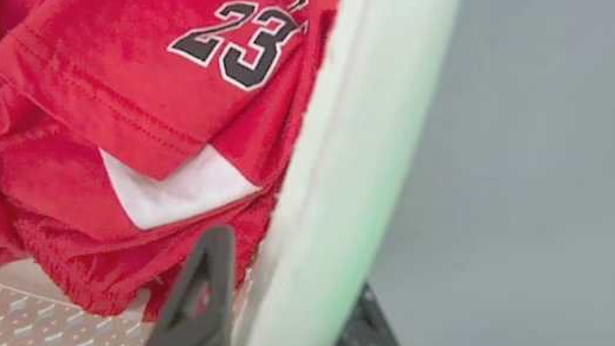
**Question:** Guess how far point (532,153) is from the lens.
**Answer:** Close to 10.1 in.

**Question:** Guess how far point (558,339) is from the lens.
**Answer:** Close to 9.8 in.

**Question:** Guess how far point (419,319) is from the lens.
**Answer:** Close to 10.0 in.

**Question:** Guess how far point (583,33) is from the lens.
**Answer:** Close to 10.1 in.

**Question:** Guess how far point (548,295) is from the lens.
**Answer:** Close to 9.9 in.

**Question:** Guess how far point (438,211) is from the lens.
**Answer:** Close to 10.2 in.

